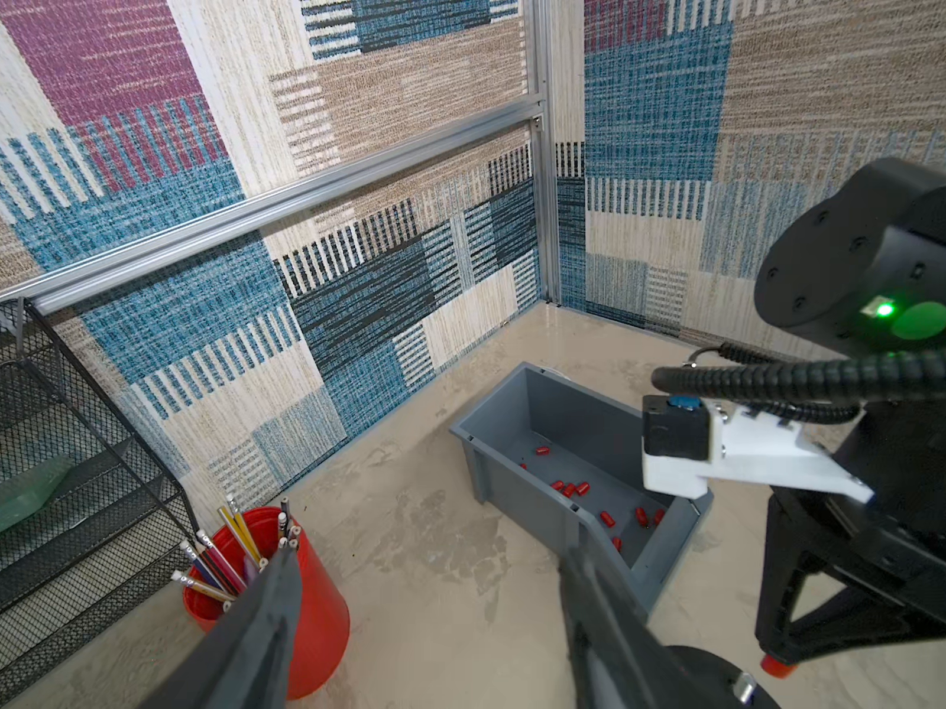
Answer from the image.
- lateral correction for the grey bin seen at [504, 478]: right
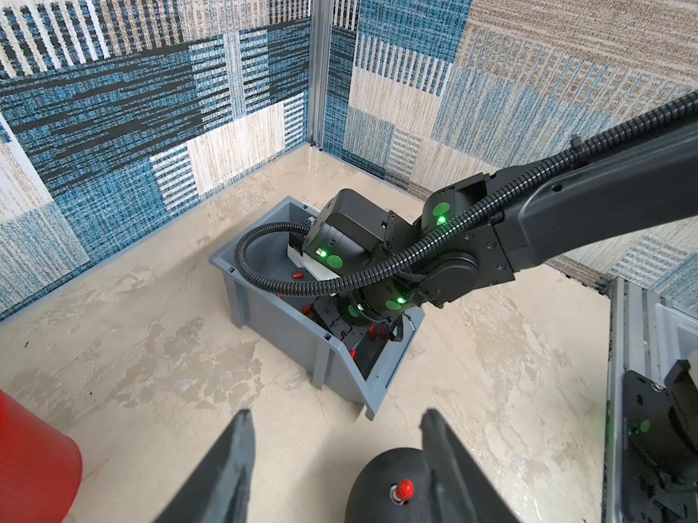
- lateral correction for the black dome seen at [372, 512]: right
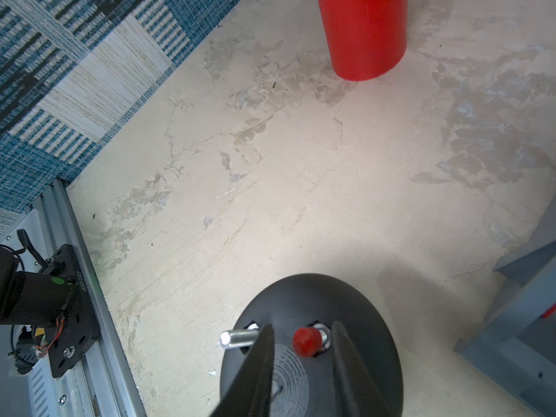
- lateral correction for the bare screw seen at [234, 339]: left
